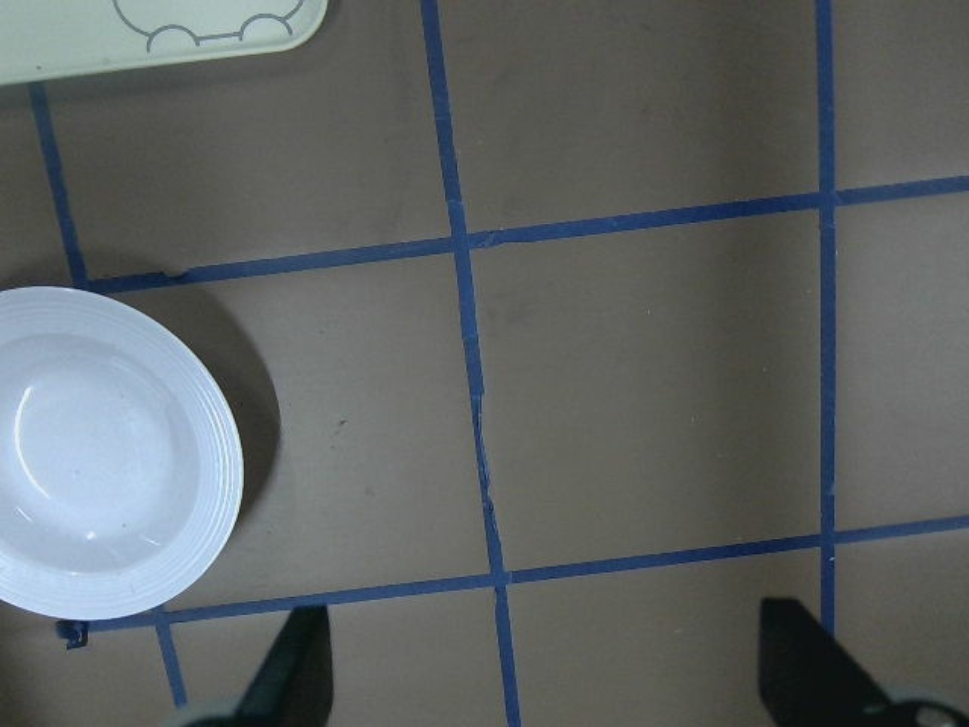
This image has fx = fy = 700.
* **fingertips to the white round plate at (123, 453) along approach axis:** 0.308 m.
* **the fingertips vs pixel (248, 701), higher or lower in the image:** Higher.
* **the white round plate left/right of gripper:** Left.
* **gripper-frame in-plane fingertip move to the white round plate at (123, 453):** 0.258 m left and 0.031 m down.
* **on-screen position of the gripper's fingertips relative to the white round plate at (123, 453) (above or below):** Below.
